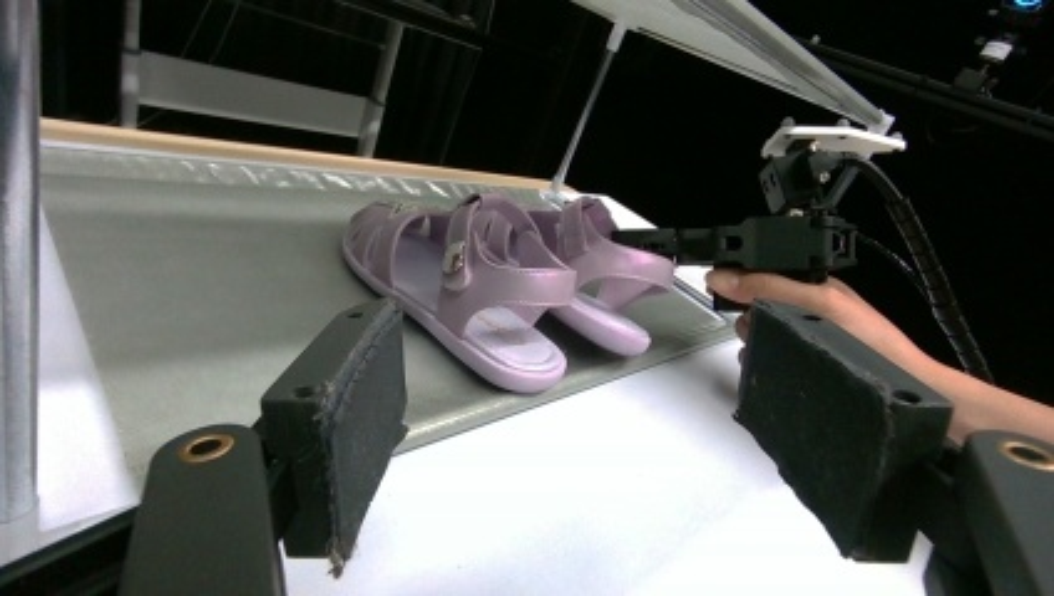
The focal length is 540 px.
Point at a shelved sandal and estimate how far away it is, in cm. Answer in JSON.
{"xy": [478, 299], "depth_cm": 25.5}
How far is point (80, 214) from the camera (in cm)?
26.9
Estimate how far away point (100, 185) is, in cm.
29.7
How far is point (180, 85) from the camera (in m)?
1.52
